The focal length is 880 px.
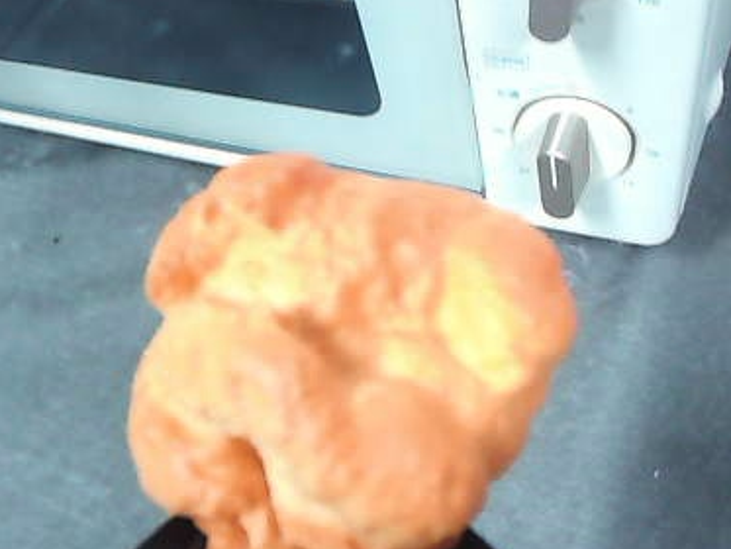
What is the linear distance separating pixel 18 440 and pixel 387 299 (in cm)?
30.5

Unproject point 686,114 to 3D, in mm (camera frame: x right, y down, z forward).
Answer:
(91, -45, 261)

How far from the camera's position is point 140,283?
0.385 metres

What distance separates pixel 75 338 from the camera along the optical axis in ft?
1.234

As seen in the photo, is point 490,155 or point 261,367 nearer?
point 261,367

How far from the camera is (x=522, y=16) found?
0.803 feet

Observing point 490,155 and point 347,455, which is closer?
point 347,455

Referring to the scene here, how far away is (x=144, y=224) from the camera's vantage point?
40.3 centimetres

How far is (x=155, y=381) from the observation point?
9.4 cm

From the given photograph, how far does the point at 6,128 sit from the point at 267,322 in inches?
16.29

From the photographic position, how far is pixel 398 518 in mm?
84

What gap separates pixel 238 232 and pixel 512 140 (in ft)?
0.677

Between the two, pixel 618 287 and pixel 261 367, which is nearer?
pixel 261 367

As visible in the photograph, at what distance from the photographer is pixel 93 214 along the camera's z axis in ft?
1.353

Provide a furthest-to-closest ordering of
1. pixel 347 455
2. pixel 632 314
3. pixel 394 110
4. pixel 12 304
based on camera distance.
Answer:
pixel 12 304 → pixel 632 314 → pixel 394 110 → pixel 347 455

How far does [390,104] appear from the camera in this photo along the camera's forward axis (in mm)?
304

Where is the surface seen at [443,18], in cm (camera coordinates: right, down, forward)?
(2.2, -7.3, 25.8)

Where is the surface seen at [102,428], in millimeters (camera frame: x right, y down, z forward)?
(-106, 62, 350)

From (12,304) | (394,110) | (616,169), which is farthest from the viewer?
(12,304)

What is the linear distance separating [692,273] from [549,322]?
0.866 ft

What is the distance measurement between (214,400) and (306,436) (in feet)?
0.036

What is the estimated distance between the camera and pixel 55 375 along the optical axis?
1.206 feet

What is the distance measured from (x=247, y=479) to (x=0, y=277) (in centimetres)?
35.0
